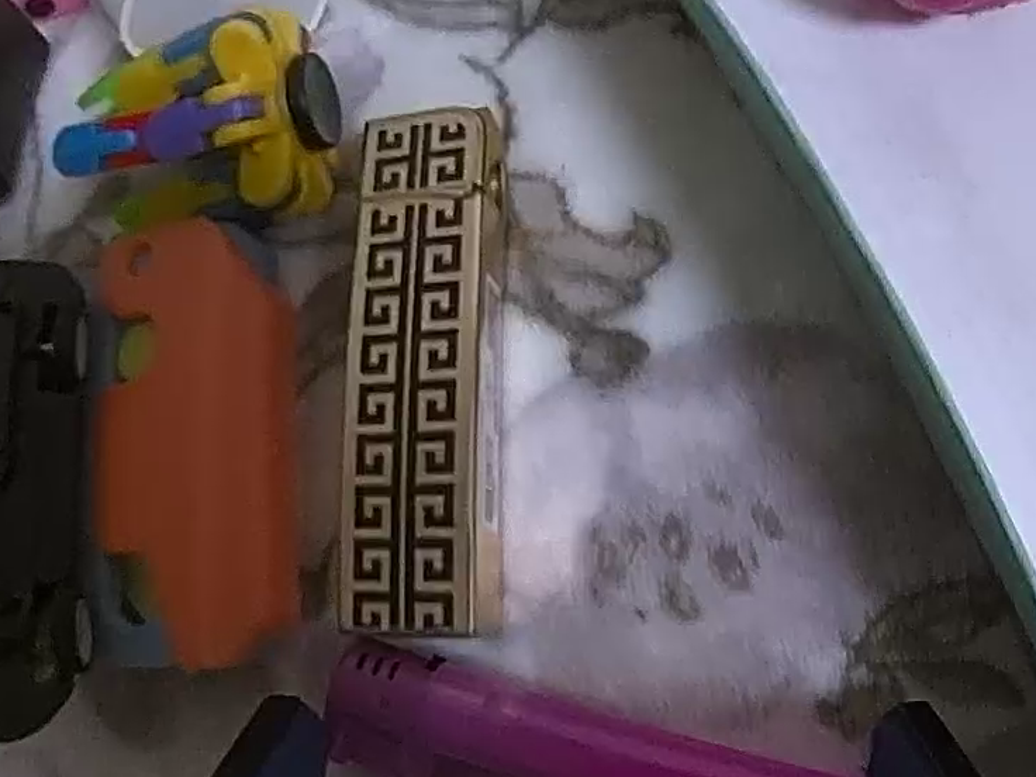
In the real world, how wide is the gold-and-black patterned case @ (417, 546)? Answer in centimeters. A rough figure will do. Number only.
2

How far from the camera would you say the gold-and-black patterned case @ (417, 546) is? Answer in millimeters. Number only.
114

